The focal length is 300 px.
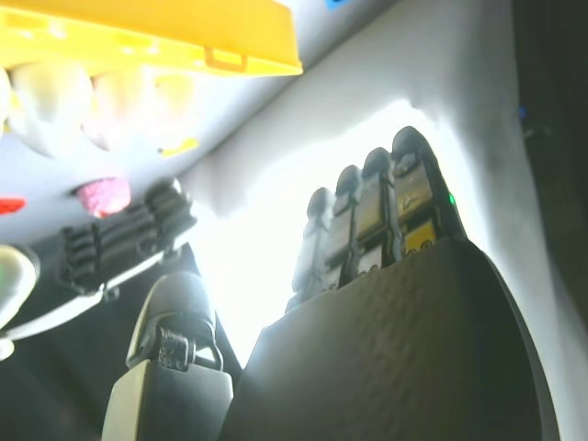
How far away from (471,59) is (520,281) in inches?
8.07

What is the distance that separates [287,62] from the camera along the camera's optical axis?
0.177 meters

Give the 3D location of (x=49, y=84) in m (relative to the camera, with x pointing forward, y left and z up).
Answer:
(0.157, 0.141, 0.080)

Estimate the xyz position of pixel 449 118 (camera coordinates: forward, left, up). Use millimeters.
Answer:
(264, -118, 101)

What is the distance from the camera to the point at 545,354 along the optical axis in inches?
10.81

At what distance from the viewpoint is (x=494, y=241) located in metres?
0.275

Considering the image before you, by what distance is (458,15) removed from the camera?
0.868 feet

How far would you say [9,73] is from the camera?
15.3 cm

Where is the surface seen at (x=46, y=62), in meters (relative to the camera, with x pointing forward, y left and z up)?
(0.155, 0.142, 0.091)

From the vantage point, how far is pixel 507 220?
0.277 meters

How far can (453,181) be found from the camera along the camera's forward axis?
0.267 meters

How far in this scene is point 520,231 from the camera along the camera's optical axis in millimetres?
279

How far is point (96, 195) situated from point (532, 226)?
1.679ft

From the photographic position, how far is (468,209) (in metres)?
0.272
